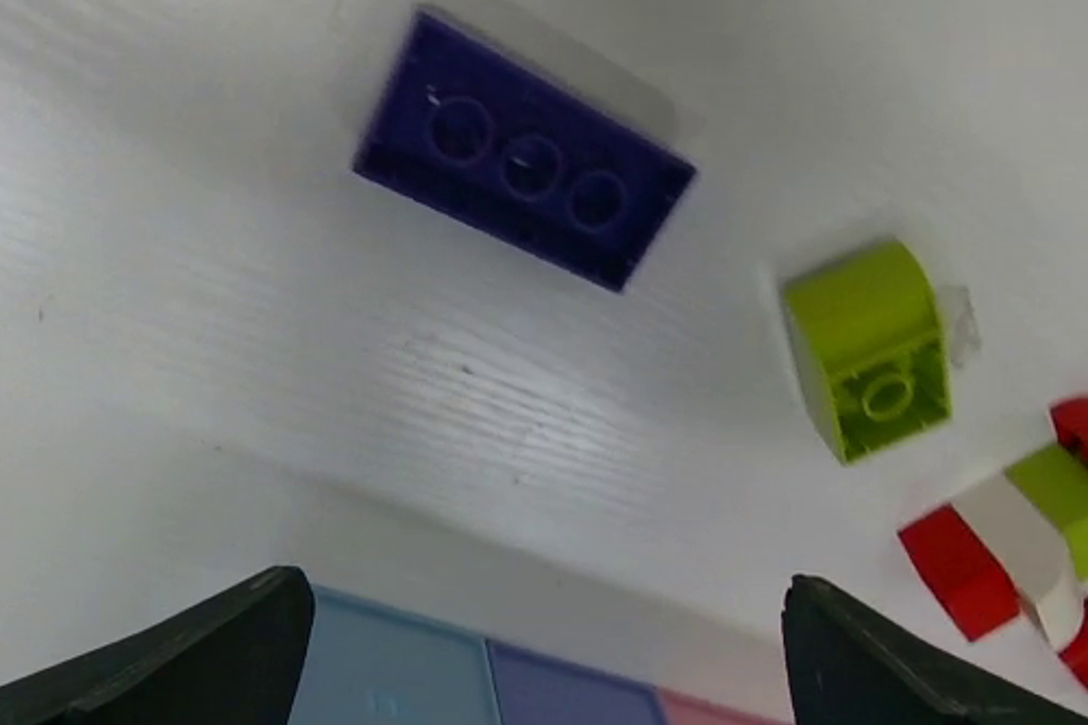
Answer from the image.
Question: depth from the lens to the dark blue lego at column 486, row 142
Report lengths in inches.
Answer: 6.7 in.

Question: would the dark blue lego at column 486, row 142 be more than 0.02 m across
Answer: Yes.

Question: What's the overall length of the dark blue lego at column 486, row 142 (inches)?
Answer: 2.5 in.

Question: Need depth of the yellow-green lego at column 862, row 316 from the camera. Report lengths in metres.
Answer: 0.205 m.

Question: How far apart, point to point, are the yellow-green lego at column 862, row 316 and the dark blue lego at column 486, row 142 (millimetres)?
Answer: 98 mm.

